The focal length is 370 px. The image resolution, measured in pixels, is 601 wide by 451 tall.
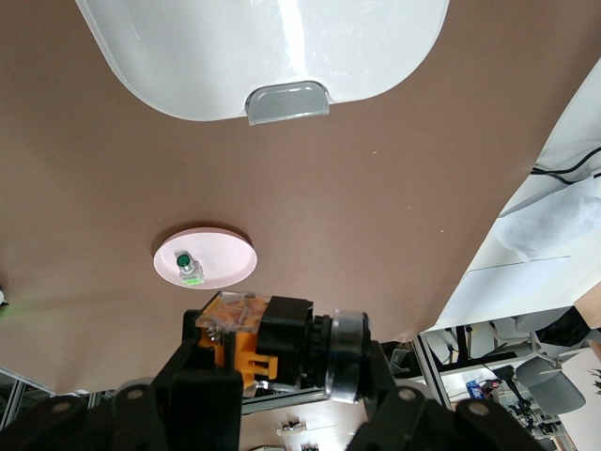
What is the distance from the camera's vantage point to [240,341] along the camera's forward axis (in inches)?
5.33

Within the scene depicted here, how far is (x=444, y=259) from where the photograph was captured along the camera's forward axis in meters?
0.82

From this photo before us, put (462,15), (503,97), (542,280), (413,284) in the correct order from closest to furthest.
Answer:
(462,15), (503,97), (413,284), (542,280)

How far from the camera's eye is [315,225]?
0.65 meters

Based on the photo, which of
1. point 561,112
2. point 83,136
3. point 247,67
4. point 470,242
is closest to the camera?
point 247,67

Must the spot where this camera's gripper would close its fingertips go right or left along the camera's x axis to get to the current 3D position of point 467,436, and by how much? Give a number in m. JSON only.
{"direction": "right", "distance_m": 0.055}

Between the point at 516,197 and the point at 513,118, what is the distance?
0.22 m

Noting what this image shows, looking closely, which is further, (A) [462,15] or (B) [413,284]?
(B) [413,284]

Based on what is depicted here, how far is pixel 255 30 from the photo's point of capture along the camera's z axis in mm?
233

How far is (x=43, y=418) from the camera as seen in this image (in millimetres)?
97

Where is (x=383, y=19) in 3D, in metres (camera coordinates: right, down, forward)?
(0.053, -0.140, 0.240)

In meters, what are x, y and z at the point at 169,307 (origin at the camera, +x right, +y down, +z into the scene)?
(-0.291, 0.169, 0.787)

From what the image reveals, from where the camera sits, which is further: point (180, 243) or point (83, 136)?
point (180, 243)

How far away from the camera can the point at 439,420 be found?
106mm

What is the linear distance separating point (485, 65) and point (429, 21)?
0.853ft

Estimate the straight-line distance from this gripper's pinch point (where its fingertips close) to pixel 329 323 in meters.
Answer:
0.04

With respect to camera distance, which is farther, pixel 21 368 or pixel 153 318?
pixel 21 368

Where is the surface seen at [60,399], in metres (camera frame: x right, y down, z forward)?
(-0.070, 0.049, 0.104)

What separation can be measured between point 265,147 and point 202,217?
167mm

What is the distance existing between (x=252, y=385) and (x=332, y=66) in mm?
219

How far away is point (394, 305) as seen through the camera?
3.200ft

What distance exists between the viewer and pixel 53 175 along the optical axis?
47.3 cm

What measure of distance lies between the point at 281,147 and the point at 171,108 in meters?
0.25

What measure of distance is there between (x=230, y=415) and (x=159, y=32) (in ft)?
0.72

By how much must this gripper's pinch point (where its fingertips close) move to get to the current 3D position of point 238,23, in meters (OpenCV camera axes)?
(-0.031, -0.192, 0.063)

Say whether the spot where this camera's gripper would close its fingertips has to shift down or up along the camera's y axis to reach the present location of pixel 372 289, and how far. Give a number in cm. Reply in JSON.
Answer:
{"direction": "down", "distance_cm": 8.4}

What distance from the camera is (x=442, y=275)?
88.7 centimetres
